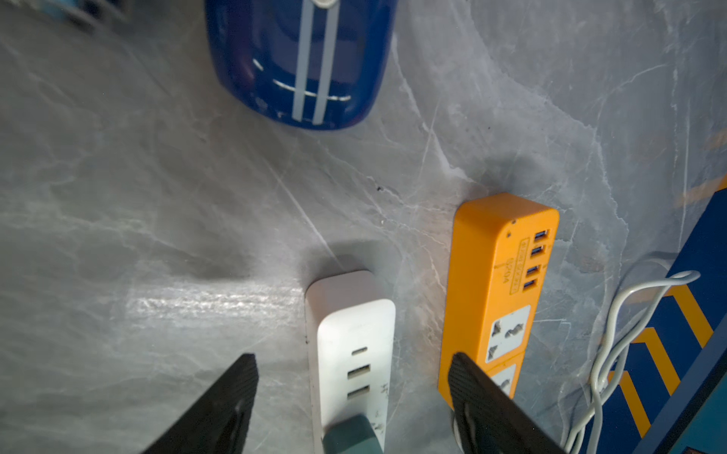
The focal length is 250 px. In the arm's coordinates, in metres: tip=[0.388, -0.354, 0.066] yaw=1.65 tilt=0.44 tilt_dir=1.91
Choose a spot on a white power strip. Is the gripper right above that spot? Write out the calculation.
White power strip: at (349, 313)
Where the gripper would land: (335, 327)
Offset right in the picture ≈ 0.006 m
Offset up in the picture ≈ 0.006 m
Picture right, in the arm's axes = (cos(yaw), sin(yaw)) = (cos(1.65), sin(1.65)) = (-0.079, 0.997)
Picture up, in the arm's axes = (-sin(yaw), cos(yaw)) = (-0.997, -0.079)
Move = offset right × picture right + offset up × picture up = 0.006 × (-0.079, 0.997) + 0.006 × (-0.997, -0.079) = (-0.006, 0.006) m
Goal = tip + move = (0.388, -0.354) + (-0.006, 0.006) = (0.382, -0.348) m
Length of the move = √((-0.006)² + 0.006²) = 0.008 m
Lined up (within 0.02 m)? 0.008 < 0.02, so yes
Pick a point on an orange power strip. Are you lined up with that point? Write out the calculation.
Orange power strip: at (506, 227)
Where the gripper would land: (335, 327)
Offset right in the picture ≈ 0.091 m
Offset up in the picture ≈ 0.033 m
Picture right, in the arm's axes = (cos(yaw), sin(yaw)) = (cos(1.65), sin(1.65)) = (-0.079, 0.997)
Picture up, in the arm's axes = (-sin(yaw), cos(yaw)) = (-0.997, -0.079)
Move = offset right × picture right + offset up × picture up = 0.091 × (-0.079, 0.997) + 0.033 × (-0.997, -0.079) = (-0.040, 0.088) m
Goal = tip + move = (0.388, -0.354) + (-0.040, 0.088) = (0.348, -0.266) m
Length of the move = √((-0.040)² + 0.088²) = 0.097 m
Lined up (within 0.02 m)? 0.097 ≥ 0.02, so no
